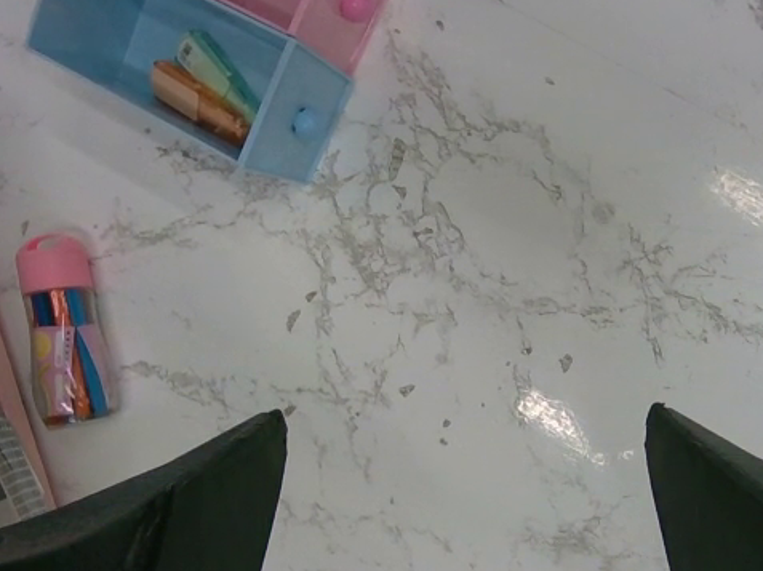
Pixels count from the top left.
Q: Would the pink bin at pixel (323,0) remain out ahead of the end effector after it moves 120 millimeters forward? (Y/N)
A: Y
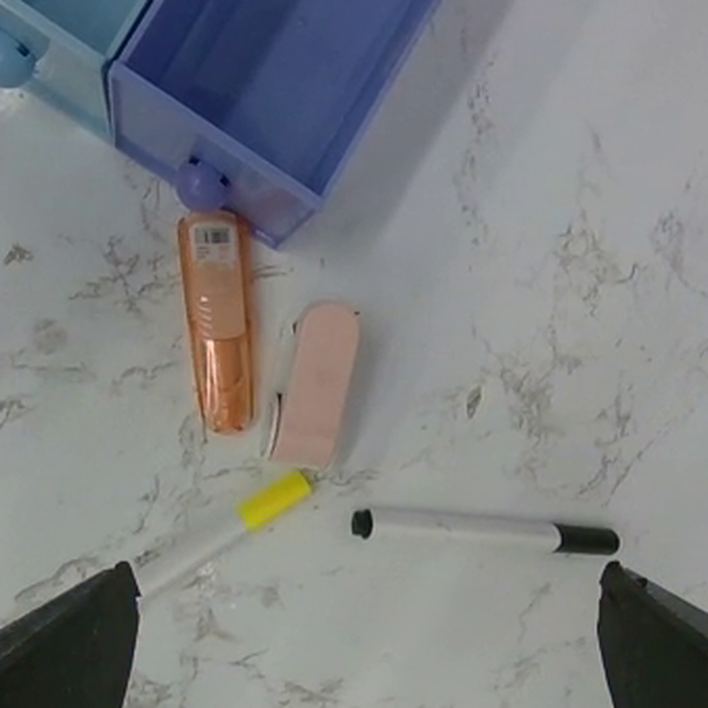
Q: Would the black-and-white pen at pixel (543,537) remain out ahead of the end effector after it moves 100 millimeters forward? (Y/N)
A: Y
